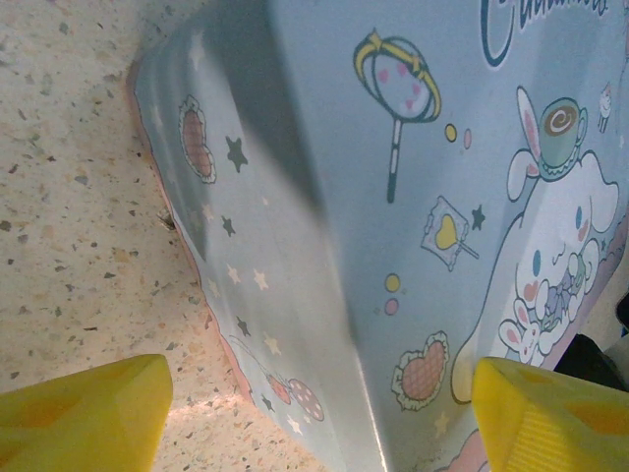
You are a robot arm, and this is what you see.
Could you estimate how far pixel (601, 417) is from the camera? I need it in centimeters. 6.7 cm
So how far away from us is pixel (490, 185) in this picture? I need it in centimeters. 8.3 cm
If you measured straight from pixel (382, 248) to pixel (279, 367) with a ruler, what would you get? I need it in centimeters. 4.8 cm
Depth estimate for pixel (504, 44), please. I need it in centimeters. 7.9 cm
